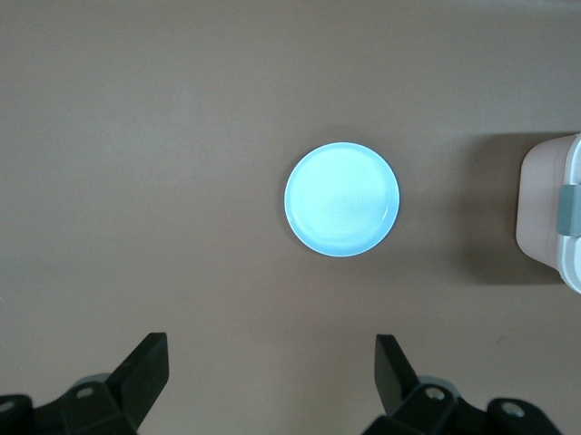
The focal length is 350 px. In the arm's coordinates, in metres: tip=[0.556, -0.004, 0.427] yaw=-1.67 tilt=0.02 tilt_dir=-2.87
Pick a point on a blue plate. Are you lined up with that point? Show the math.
Blue plate: at (341, 194)
Where the gripper would land: (285, 230)
Offset right in the image ≈ 0.094 m
Offset up in the image ≈ 0.060 m
Image right, in the arm's axes = (cos(yaw), sin(yaw)) = (cos(-1.67), sin(-1.67)) = (-0.099, -0.995)
Image up, in the arm's axes = (-sin(yaw), cos(yaw)) = (0.995, -0.099)
Move = offset right × image right + offset up × image up = 0.094 × (-0.099, -0.995) + 0.060 × (0.995, -0.099) = (0.050, -0.099) m
Goal = tip + move = (0.556, -0.004) + (0.050, -0.099) = (0.606, -0.103) m
Length of the move = √(0.050² + (-0.099)²) = 0.111 m
Lined up (within 0.02 m)? 0.111 ≥ 0.02, so no
